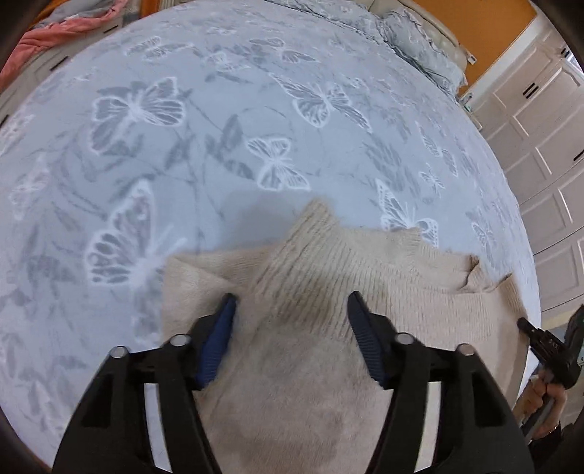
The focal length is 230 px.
Q: From the camera, how far is the point at (435, 188) (cm)?
A: 30.6
Q: From the camera, how far is the point at (112, 220) (cm)?
A: 13.1
Q: From the camera, how far is the point at (290, 260) (cm)?
A: 14.9
